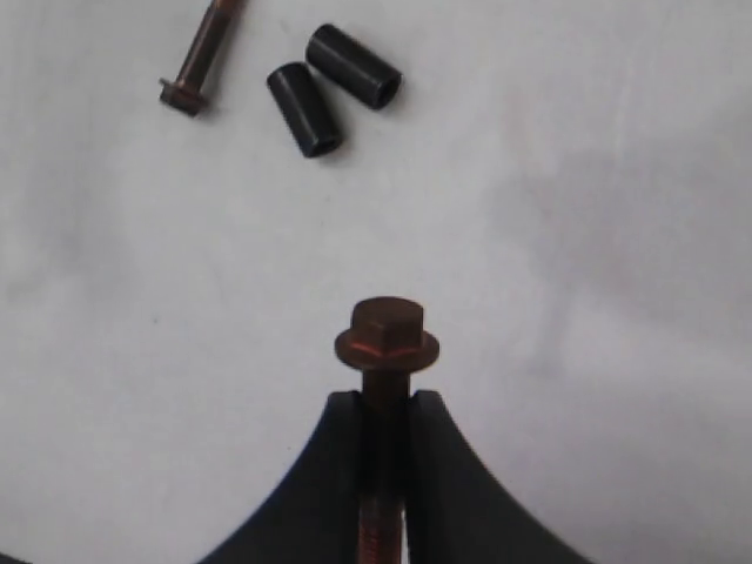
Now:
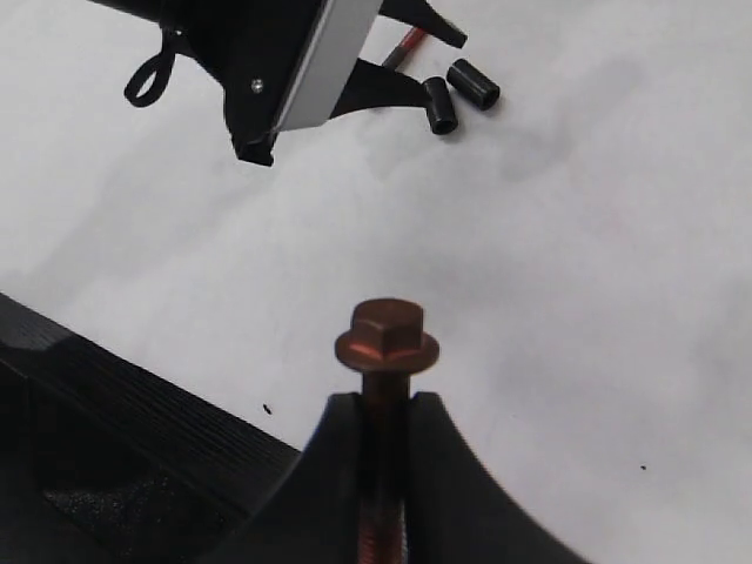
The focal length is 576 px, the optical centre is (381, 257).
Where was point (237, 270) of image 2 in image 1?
[61, 397]
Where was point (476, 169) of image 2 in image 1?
[384, 209]
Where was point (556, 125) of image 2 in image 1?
[495, 123]
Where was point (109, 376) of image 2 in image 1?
out of view
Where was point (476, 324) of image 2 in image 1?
hidden
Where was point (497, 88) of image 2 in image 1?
[397, 74]
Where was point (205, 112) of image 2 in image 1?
out of view
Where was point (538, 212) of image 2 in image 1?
[490, 272]
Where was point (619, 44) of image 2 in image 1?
out of view
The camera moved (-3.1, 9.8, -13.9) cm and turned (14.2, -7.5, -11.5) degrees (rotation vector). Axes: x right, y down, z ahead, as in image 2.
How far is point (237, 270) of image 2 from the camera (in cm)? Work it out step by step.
In image 1: (61, 397)
Lens distortion: small
Corrected for the turn = (61, 397) rotated by (-14.2, 7.5, 11.5) degrees = (97, 482)
Disparity in y = 482 - 270 = 212 px
Pixels from centre = 482 - 257 = 225 px
Depth = (focal length × move down - pixels from centre × move ahead) / disparity = (576 × 9.8 - 225 × (-13.9)) / 212 = (5644.8 - (-3127.5)) / 212 = 8772.3 / 212 = 41.4 cm
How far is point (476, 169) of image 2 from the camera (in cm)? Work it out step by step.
In image 1: (384, 209)
Lens distortion: small
Corrected for the turn = (384, 209) rotated by (-14.2, 7.5, 11.5) degrees = (455, 362)
Disparity in y = 362 - 169 = 193 px
Pixels from centre = 362 - 257 = 105 px
Depth = (focal length × move down - pixels from centre × move ahead) / disparity = (576 × 9.8 - 105 × (-13.9)) / 193 = (5644.8 - (-1459.5)) / 193 = 7104.3 / 193 = 36.8 cm
